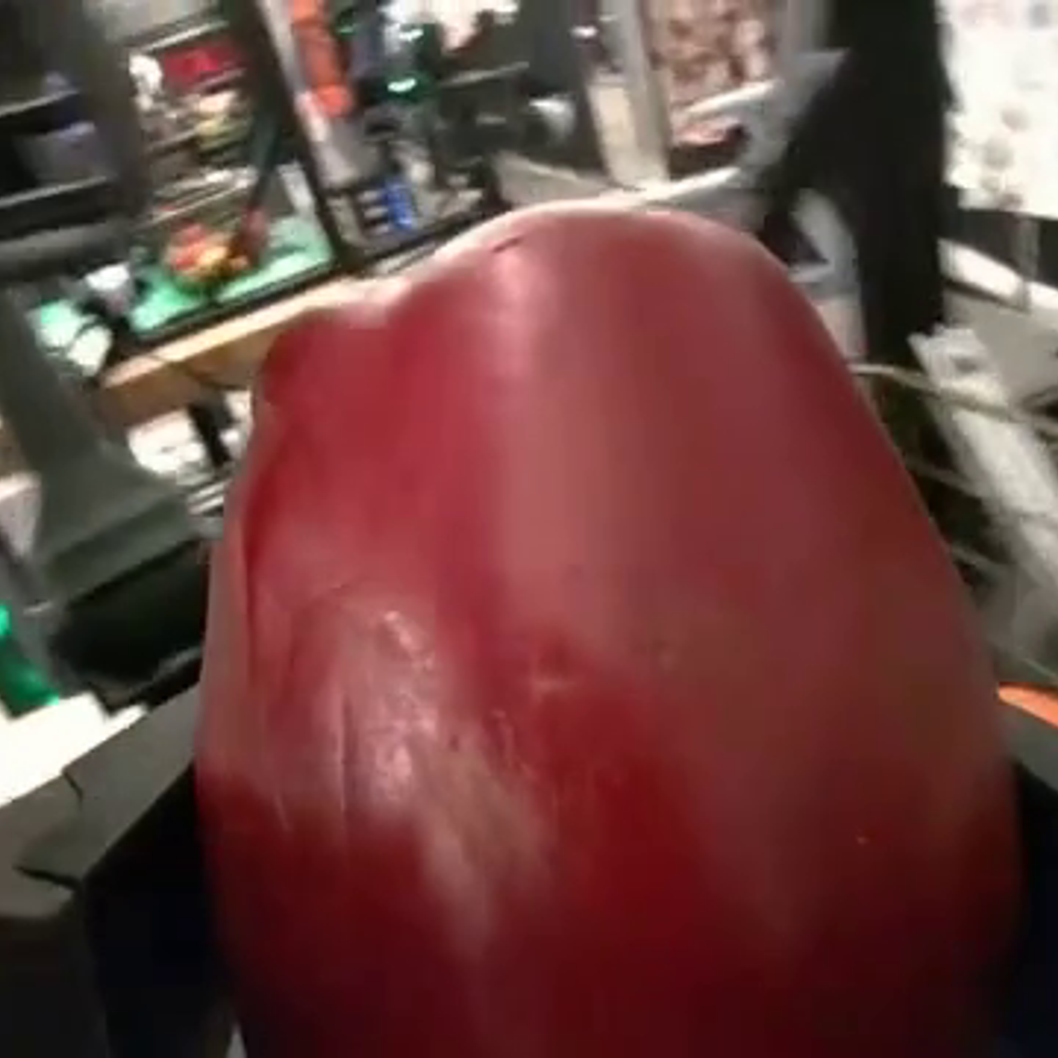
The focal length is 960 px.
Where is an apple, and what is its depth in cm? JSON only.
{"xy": [601, 648], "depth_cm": 6.2}
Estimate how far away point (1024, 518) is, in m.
0.40
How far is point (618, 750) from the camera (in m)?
0.06
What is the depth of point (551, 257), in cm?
7.1
